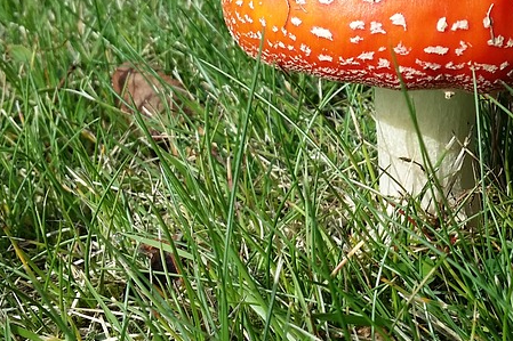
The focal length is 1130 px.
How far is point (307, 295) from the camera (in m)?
0.325
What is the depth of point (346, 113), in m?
0.424
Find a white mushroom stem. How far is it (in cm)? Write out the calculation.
Position in the image: (427, 149)
Edges: (406, 90), (458, 218)
Span in pixels = √((458 − 406)² + (218 − 90)²) = 138 px
Real span ≈ 4.7 cm
Distance = focal length × real span ÷ span in pixels = 1130 × 4.7 ÷ 138 = 38.5 cm
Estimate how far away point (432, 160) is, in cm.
39.0
